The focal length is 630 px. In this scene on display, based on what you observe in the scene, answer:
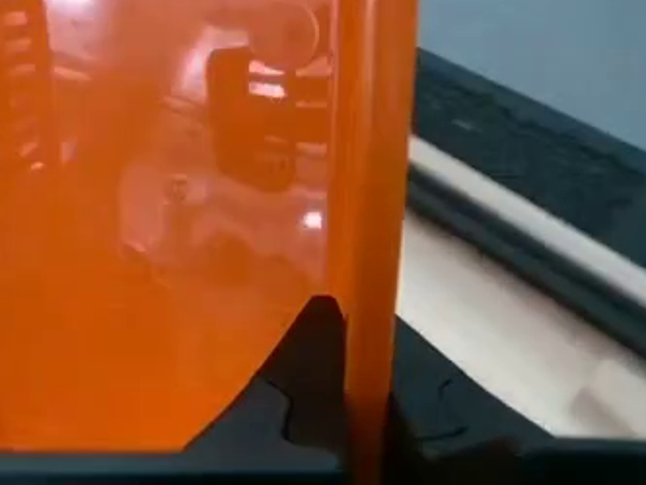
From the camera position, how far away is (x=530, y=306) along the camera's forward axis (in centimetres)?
35.8

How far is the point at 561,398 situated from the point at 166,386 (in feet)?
0.72

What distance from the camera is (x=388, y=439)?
71 millimetres

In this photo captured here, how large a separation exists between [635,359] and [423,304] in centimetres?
11.0

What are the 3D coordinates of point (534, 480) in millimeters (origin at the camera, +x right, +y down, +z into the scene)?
(13, 14, 40)

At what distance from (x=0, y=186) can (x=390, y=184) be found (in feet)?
0.56

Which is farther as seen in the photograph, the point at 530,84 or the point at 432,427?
the point at 530,84

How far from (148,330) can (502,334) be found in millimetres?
221

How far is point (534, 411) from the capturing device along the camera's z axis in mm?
332

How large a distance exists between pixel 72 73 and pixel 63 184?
3.5cm

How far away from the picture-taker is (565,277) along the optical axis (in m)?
0.35

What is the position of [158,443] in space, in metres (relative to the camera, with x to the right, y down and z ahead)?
(-0.054, 0.065, 0.202)

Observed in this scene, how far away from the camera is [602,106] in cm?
138.6

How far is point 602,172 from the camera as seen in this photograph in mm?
692

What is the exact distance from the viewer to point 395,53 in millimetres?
62

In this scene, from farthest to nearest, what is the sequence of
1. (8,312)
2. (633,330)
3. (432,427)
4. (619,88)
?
(619,88), (633,330), (8,312), (432,427)

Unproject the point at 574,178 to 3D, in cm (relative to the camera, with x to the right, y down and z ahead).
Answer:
(26.7, -7.0, 69.4)

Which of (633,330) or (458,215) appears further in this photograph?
(458,215)

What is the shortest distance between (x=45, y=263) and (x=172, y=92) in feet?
0.24

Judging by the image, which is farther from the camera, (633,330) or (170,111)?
(633,330)

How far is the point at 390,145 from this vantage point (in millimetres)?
65

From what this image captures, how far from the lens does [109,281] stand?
7.65 inches

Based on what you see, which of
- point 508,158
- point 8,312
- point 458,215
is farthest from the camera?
point 508,158
